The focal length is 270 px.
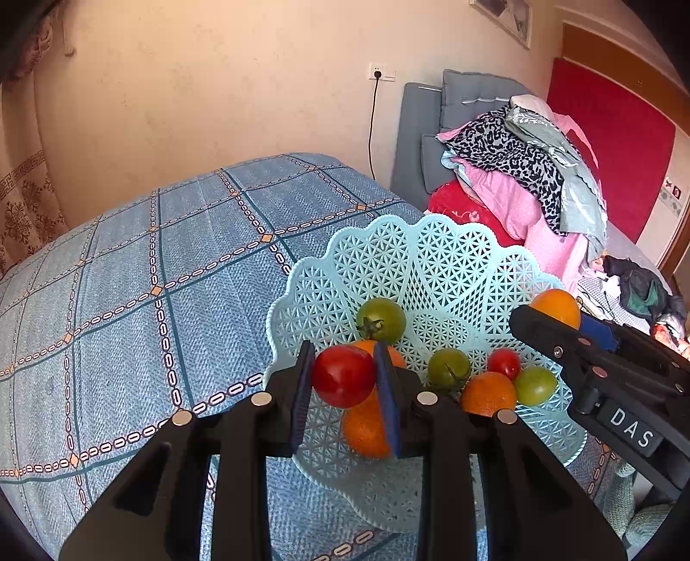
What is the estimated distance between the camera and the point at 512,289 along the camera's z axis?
0.19m

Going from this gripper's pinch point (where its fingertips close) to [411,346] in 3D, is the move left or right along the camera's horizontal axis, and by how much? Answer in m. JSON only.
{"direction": "right", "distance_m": 0.051}

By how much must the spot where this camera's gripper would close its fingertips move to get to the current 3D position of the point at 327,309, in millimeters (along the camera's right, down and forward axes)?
(-10, -17, 48)

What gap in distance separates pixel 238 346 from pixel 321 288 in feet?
0.25

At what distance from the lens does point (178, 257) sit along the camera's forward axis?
0.24m

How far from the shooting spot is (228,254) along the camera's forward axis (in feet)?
0.81

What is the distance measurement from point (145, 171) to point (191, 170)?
0.20 m

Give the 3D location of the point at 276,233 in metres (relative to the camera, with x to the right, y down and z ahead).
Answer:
(-0.068, -0.052, 0.267)

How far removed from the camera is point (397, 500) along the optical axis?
9.0cm

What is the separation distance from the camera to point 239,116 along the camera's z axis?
841mm

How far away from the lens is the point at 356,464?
0.11 meters

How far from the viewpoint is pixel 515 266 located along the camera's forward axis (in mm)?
184

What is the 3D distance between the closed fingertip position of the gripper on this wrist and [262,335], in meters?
0.08

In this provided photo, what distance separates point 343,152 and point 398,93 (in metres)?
0.46

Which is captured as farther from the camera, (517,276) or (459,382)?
(517,276)

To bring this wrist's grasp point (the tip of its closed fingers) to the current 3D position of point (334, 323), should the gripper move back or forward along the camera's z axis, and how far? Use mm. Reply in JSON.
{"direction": "forward", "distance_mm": 48}

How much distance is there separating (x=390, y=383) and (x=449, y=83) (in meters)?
1.49

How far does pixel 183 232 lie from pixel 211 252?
0.07 m

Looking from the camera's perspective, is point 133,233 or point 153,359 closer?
point 153,359

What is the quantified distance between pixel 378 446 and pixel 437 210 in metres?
1.33

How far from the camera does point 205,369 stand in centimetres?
16.8

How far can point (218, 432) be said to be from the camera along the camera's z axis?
0.07 metres

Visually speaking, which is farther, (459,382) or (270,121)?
(270,121)

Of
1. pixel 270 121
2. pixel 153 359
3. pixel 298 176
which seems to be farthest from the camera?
pixel 270 121

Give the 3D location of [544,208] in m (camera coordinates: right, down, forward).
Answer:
(0.799, -0.294, 0.796)

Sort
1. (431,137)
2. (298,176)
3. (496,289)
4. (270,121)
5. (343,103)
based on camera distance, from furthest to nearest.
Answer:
(431,137), (343,103), (270,121), (298,176), (496,289)

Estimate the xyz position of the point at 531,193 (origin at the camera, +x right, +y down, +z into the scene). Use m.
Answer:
(0.776, -0.367, 0.843)
